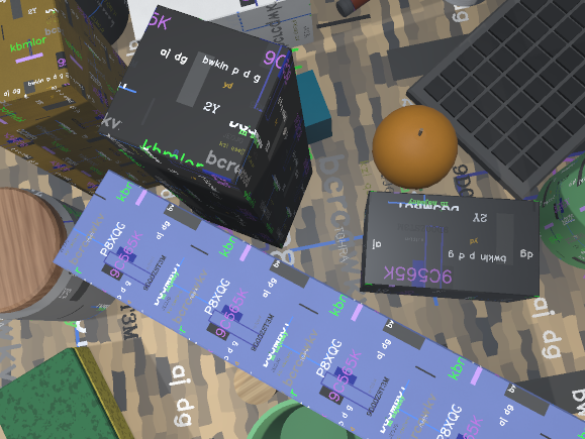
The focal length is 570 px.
Input: Please tell me the depth of the jar at [26, 258] as seen from the camera.
A: 100.6 cm B: 36.2 cm C: 50.9 cm D: 71.6 cm
Output: B
Input: Judging by depth only, is the box at [451, 246] nearer to the viewer than the spot at [262, 317]?
A: Yes B: No
Output: B
Input: What distance separates the spot at [257, 38] from the camera?
A: 54.5 cm B: 27.0 cm
Output: B
